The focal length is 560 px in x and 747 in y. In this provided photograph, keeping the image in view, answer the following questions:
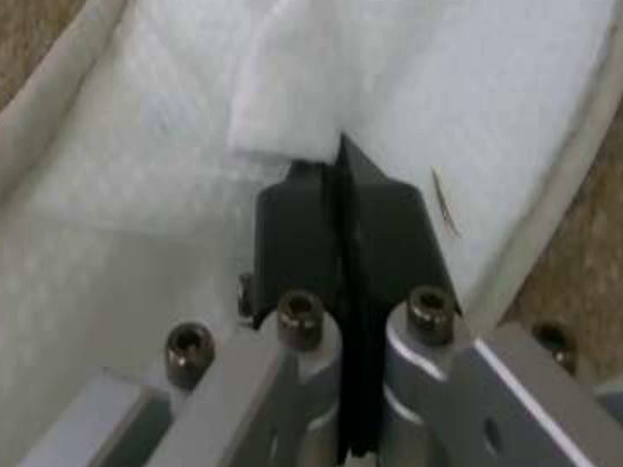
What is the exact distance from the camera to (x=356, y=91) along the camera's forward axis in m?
0.139

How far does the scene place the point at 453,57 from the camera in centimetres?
14.6

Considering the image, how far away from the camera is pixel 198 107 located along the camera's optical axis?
0.135m

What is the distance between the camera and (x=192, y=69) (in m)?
0.137

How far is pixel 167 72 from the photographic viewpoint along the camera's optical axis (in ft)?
0.450

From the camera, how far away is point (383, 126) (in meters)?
0.142

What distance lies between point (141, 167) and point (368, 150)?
57 millimetres

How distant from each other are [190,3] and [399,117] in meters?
0.059

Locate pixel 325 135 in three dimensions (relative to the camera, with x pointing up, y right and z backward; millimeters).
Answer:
(18, 3, -130)

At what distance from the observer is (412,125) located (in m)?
0.143

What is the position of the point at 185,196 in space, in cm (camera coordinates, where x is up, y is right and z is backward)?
(0.7, -3.1, -13.1)

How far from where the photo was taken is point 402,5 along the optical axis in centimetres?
14.3

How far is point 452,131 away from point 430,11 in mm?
26

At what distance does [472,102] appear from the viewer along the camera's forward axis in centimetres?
14.4

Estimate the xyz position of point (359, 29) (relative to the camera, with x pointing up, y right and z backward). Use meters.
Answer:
(0.040, 0.012, -0.140)
